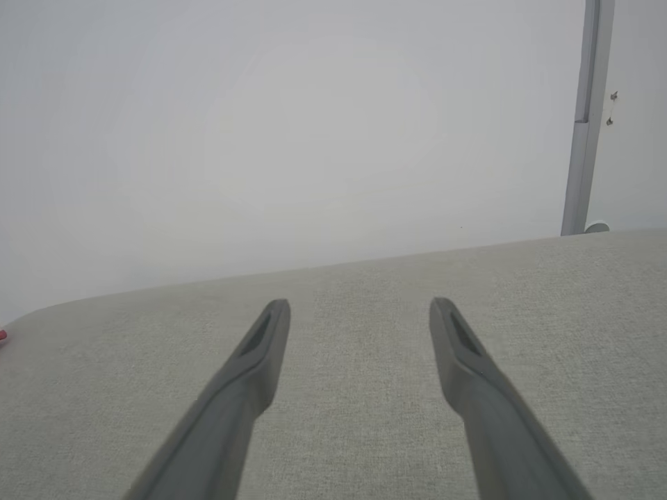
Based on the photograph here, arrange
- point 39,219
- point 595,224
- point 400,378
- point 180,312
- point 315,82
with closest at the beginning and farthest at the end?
point 400,378 → point 180,312 → point 315,82 → point 595,224 → point 39,219

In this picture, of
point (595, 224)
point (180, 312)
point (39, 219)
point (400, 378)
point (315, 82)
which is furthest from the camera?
point (39, 219)

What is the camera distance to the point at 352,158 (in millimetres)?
556

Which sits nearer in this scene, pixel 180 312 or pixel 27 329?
pixel 180 312

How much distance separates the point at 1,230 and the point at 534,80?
3.376 ft

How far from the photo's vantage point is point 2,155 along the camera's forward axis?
0.63 meters

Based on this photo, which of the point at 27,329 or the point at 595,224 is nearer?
the point at 27,329

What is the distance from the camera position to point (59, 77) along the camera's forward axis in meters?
0.54

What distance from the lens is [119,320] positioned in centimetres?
46.7

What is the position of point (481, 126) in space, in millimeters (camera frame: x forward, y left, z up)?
(507, -226, 187)

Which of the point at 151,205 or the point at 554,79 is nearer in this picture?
the point at 554,79

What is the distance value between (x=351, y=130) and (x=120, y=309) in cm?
42.9

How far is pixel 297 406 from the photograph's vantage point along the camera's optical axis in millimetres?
268

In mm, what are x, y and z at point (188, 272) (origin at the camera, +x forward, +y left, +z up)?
(715, 294, -47)

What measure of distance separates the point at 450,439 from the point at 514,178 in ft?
1.50

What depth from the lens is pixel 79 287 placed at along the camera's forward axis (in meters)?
0.78

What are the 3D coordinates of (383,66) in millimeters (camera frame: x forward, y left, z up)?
(482, -71, 261)

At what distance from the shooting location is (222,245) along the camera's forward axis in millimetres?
672

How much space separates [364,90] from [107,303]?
504 mm

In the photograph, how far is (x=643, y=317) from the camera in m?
0.27

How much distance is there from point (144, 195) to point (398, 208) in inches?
18.01

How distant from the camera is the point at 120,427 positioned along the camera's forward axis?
0.29 metres

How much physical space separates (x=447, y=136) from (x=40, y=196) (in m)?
0.75
